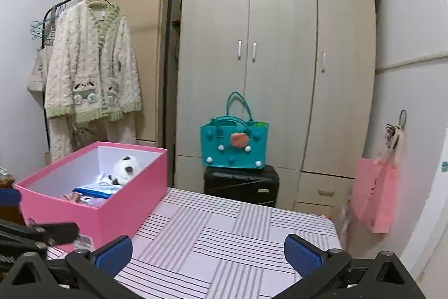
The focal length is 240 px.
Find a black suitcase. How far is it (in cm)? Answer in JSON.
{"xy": [243, 185], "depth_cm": 106.7}
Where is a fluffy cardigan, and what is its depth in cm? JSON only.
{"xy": [92, 77], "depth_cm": 95.9}
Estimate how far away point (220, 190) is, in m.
1.10
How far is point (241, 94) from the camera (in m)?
1.12
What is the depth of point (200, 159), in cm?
129.9
